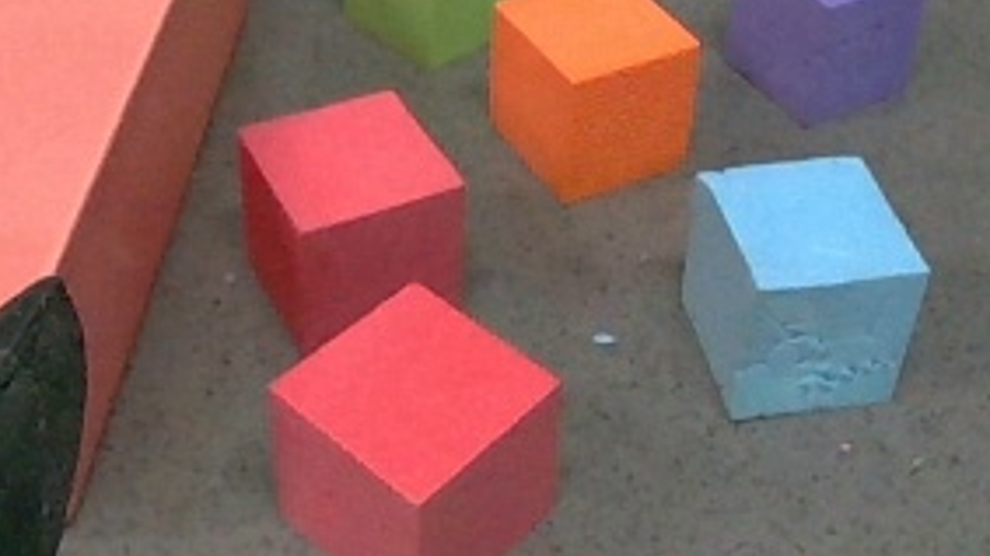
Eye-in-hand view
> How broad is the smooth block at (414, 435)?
8.1 cm
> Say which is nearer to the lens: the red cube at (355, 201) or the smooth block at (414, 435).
the smooth block
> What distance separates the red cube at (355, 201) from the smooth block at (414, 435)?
10.1 cm
